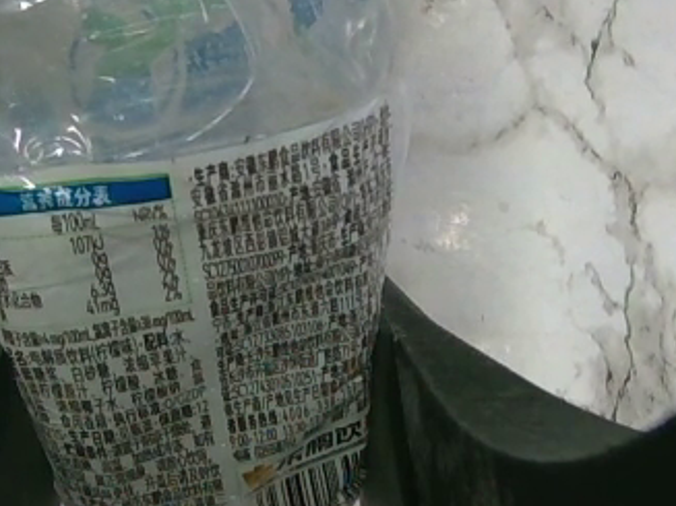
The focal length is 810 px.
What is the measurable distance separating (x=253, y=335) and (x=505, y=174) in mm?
159

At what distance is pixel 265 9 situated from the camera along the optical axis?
0.255ft

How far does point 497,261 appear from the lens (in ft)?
0.79

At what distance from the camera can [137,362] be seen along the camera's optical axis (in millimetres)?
90

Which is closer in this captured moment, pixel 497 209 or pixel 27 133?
pixel 27 133

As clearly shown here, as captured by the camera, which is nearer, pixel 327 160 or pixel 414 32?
pixel 327 160

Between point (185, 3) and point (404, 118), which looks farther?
point (404, 118)

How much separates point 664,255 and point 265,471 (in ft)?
0.56

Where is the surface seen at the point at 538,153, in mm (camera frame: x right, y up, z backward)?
(57, 29, -237)

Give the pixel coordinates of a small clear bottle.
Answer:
(164, 188)

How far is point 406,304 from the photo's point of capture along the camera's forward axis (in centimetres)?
11.5

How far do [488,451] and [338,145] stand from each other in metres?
0.05

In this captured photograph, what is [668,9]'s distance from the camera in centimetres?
23.2

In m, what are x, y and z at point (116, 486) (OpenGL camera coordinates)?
(-0.027, -0.028, -0.098)

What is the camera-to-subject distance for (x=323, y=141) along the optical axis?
83 mm

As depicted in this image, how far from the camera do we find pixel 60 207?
0.08 m

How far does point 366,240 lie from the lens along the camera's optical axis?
9.5cm

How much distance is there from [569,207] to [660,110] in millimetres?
37
